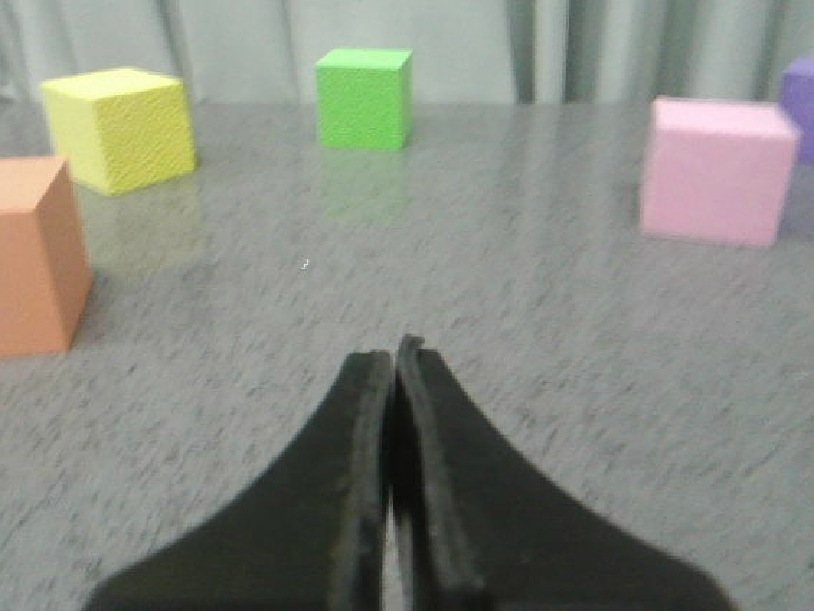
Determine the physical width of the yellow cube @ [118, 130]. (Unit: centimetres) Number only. 8.7
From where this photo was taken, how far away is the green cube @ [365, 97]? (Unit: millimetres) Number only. 493
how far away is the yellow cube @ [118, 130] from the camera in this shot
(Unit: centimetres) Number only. 42.0
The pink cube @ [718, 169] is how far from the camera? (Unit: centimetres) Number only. 35.2
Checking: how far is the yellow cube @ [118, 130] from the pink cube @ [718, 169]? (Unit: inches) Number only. 13.0
